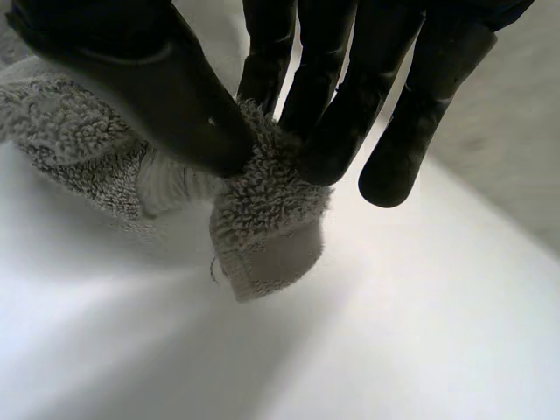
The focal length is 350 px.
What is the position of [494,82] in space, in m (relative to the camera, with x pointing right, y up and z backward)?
(0.384, 0.219, -0.601)

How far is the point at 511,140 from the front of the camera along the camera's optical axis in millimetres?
605

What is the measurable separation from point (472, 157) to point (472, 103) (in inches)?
3.93

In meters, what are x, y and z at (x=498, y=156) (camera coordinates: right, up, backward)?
(0.404, 0.093, -0.623)

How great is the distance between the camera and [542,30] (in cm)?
54.8

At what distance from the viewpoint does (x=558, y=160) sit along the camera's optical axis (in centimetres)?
57.2

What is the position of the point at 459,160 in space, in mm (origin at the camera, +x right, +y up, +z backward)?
(354, 90, -663)

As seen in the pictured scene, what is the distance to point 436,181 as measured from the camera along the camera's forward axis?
58.4 cm

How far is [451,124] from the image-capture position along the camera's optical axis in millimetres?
659

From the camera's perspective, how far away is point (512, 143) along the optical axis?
606 millimetres

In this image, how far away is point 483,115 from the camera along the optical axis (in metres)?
0.622

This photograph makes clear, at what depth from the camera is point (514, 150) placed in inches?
23.88

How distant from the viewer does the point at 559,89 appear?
1.811ft

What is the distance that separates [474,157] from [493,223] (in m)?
0.154
